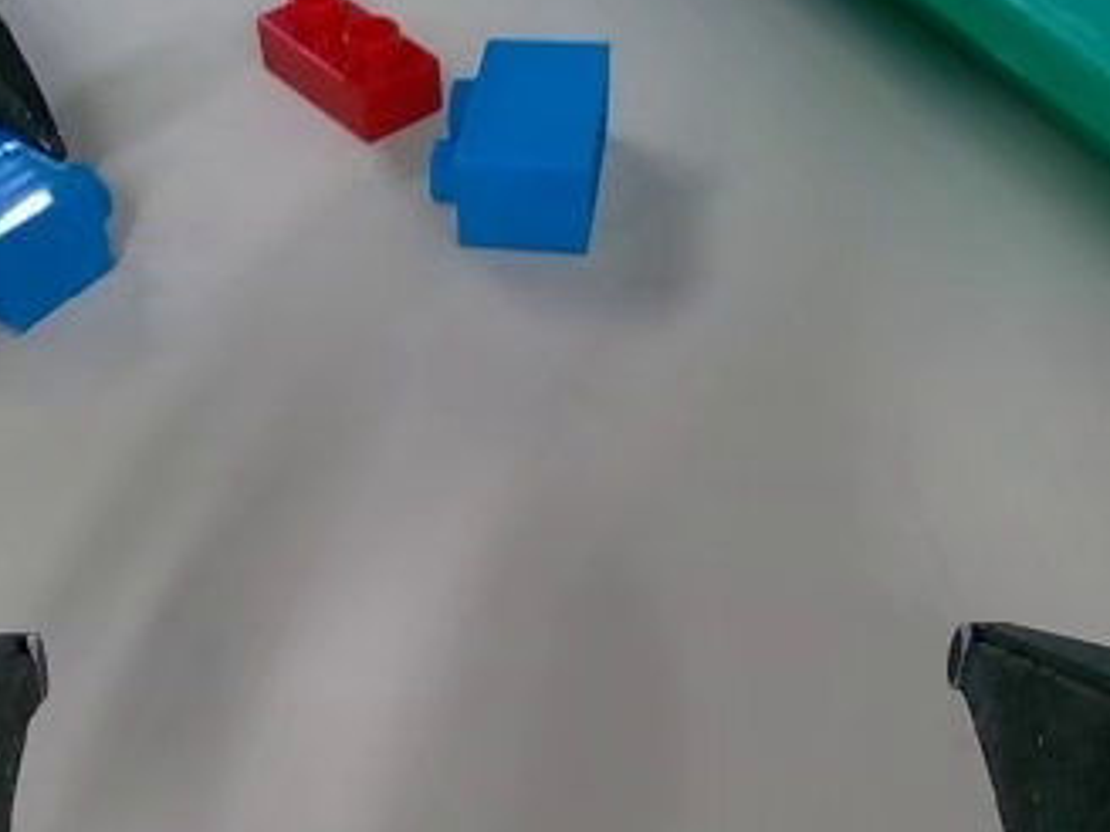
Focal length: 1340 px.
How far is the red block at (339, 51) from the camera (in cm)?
23.4
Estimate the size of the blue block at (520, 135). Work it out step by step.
Physical size ~ 3.4 cm
Edges: (513, 250), (526, 40)
Size in pixels = sqrt((526 - 513)**2 + (250 - 40)**2) = 210 px
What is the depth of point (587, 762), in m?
0.151
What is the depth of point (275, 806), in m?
0.151
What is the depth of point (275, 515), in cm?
17.9
